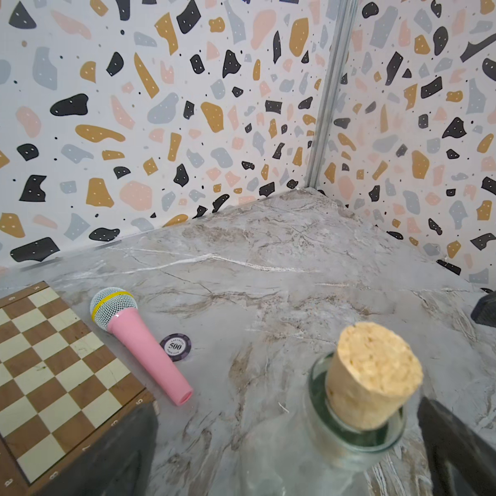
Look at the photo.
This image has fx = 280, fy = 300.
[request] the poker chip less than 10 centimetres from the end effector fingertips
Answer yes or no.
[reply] no
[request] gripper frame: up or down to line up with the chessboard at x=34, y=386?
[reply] down
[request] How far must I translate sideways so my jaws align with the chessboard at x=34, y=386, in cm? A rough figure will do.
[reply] left: 25 centimetres
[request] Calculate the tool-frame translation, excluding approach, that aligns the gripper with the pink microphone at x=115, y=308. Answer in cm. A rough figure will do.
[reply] left: 21 centimetres, down: 12 centimetres
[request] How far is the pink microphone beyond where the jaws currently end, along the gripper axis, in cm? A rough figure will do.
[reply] about 22 centimetres
